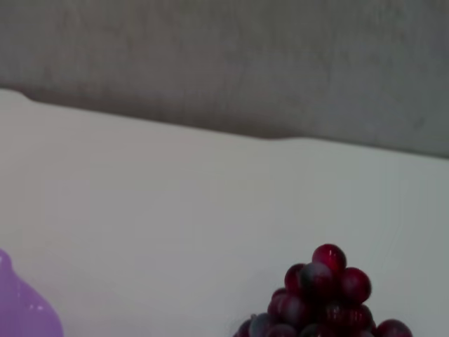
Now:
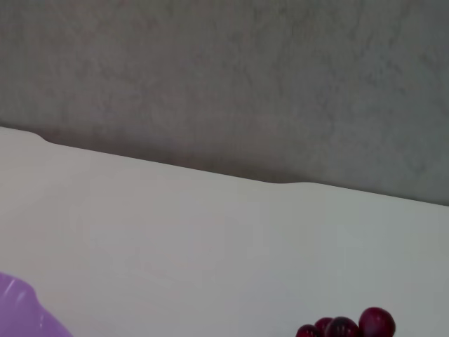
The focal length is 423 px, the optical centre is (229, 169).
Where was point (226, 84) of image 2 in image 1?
[216, 36]
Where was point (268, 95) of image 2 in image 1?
[260, 47]
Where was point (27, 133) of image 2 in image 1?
[10, 92]
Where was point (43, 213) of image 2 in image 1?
[29, 174]
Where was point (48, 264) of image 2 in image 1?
[34, 227]
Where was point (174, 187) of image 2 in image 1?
[164, 146]
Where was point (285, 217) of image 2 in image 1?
[278, 175]
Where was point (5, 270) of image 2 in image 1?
out of view
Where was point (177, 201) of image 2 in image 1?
[168, 161]
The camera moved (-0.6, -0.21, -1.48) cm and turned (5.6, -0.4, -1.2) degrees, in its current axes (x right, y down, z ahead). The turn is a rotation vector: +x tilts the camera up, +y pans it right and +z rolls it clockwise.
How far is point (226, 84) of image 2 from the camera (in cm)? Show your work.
Match in image 1: (216, 36)
Lens distortion: small
Without the rotation = (216, 36) rotated by (-5.6, 0.4, 1.2) degrees = (222, 80)
Disparity in x = 222 - 226 = -4 px, too small to triangulate
Depth by eye ≈ 53.5 cm
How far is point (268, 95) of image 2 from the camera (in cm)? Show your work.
Match in image 1: (260, 47)
Lens distortion: small
Without the rotation = (260, 47) rotated by (-5.6, 0.4, 1.2) degrees = (264, 91)
Disparity in x = 264 - 268 = -4 px, too small to triangulate
Depth by eye ≈ 52.5 cm
